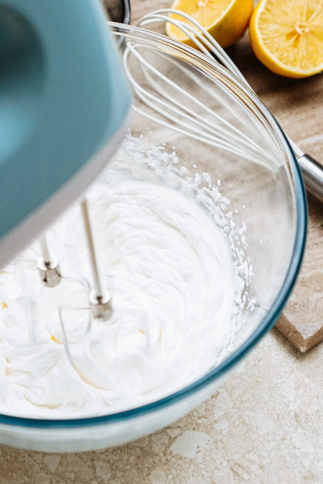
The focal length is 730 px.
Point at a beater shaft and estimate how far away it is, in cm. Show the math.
Location: (97, 293)
Edge pixels: (84, 199), (104, 320)
Apparent span = sqrt((104 - 84)^2 + (320 - 199)^2) = 123 px
True span ≈ 8.5 cm
Distance from the camera = focal length * true span / apparent span = 730 * 8.5 / 123 = 50.4 cm
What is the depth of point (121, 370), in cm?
49.5
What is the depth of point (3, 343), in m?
0.509
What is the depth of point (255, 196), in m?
0.527
